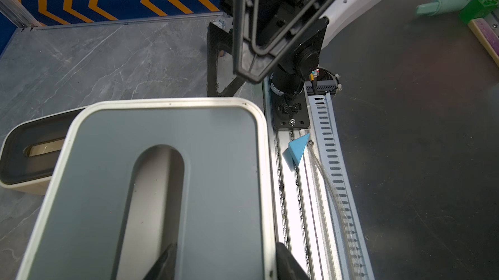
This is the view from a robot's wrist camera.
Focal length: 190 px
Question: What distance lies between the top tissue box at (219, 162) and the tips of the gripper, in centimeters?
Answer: I'd put it at 4.4 centimeters.

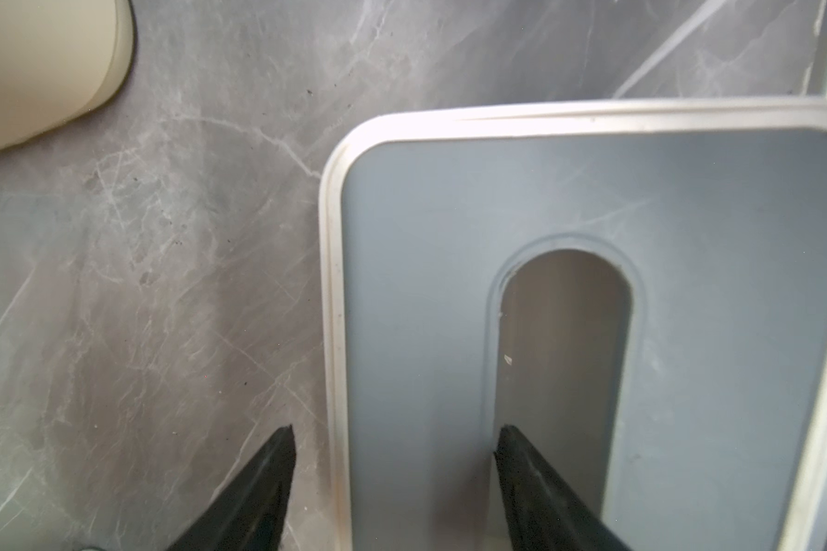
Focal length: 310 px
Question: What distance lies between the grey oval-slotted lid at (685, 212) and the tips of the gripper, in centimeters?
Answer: I'd put it at 9.5 centimeters.

